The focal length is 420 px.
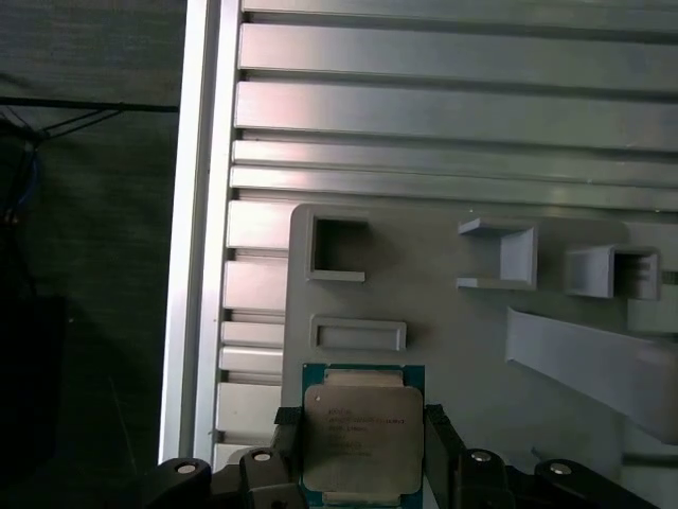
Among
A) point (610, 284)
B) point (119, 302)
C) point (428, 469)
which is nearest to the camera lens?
point (428, 469)

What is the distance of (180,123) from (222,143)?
0.032m

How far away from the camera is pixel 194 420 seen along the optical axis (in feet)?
0.905

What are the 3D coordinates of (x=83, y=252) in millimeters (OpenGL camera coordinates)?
(-688, 16, -1130)

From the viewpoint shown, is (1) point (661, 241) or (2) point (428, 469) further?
(1) point (661, 241)

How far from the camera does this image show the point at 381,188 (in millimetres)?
277

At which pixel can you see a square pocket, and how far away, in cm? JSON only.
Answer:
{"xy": [339, 249], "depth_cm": 26.9}

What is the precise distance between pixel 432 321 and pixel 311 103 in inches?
6.41

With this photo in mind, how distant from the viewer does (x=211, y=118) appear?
0.930 feet

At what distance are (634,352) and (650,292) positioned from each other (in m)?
0.112

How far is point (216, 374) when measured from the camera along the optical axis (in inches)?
10.86

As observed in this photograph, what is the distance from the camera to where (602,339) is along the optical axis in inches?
6.75

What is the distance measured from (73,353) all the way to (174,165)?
570 millimetres

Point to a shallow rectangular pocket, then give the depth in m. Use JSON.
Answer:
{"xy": [359, 334], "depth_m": 0.257}

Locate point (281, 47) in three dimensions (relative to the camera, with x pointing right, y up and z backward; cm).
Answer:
(-3.7, 14.2, -28.0)

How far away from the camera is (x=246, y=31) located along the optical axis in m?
0.280

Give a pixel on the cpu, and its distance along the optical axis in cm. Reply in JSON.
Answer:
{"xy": [362, 439], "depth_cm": 15.0}

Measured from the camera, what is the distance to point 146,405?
110.5cm

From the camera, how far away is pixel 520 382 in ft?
0.870

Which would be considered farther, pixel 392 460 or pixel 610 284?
pixel 610 284
